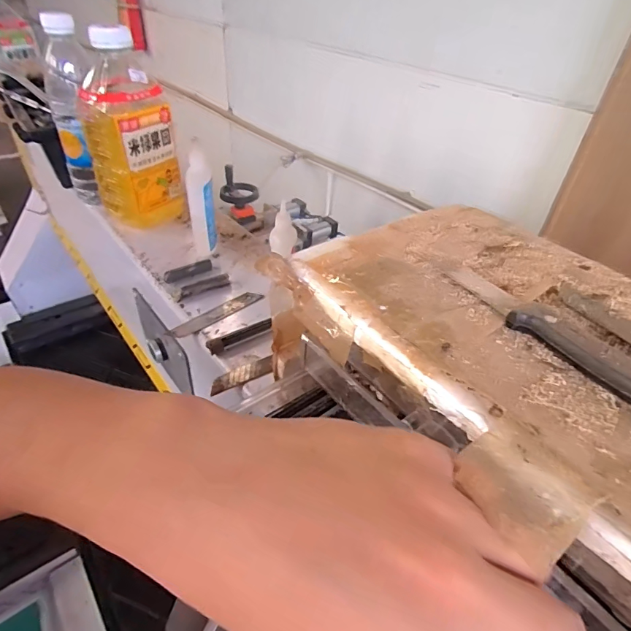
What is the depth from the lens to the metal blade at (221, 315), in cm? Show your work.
Edge pixels: (173, 336), (258, 293)
Physical size across the line of sight ≈ 9.5 cm
Size in pixels = √((258 − 173)² + (336 − 293)²) = 95 px
Focal length ≈ 420 px
Depth = focal length × physical size / size in pixels = 420 × 9.5 / 95 = 42.0 cm
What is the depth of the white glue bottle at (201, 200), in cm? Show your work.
Edge pixels: (195, 143), (206, 257)
Physical size across the line of sight ≈ 12.5 cm
Size in pixels = √((206 − 195)² + (257 − 143)²) = 115 px
Depth = focal length × physical size / size in pixels = 420 × 12.5 / 115 = 45.7 cm
